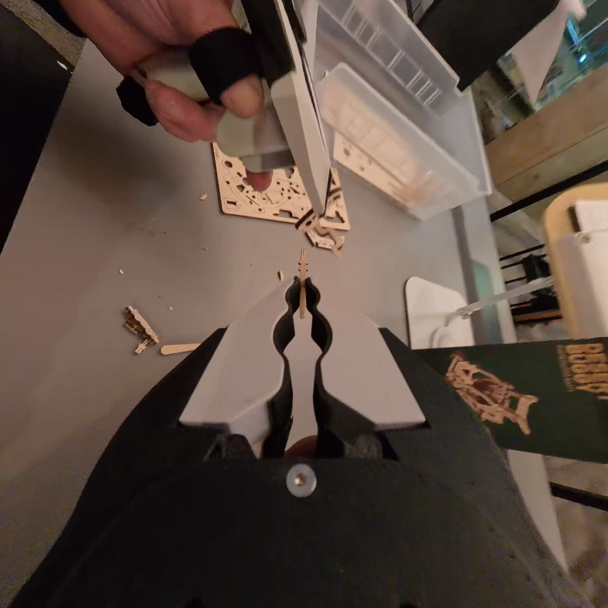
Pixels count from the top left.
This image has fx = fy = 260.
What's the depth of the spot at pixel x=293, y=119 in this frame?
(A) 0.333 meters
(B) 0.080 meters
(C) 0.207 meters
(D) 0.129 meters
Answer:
(D)
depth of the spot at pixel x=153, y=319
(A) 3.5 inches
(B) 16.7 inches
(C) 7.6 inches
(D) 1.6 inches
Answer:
(C)
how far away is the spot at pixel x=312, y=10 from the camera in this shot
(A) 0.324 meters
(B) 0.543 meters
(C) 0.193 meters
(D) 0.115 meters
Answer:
(A)
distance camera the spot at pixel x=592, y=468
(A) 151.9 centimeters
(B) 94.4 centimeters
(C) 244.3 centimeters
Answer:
(C)
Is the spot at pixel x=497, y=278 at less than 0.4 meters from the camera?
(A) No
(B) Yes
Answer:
(A)
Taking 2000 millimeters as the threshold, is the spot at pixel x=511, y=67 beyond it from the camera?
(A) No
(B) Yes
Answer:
(B)
